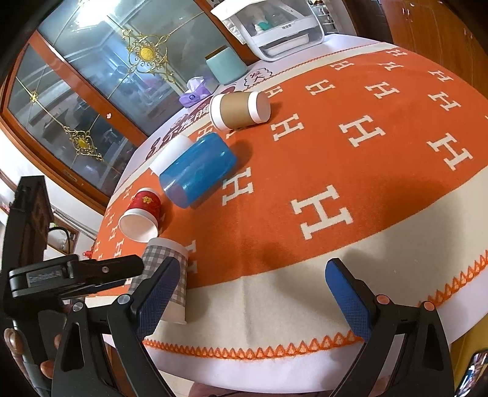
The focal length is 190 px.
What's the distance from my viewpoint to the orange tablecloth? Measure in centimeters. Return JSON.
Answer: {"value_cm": 16}
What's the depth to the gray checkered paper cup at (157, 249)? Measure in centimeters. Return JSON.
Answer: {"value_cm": 18}
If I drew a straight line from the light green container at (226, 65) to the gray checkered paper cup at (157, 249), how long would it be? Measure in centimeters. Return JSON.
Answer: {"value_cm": 61}
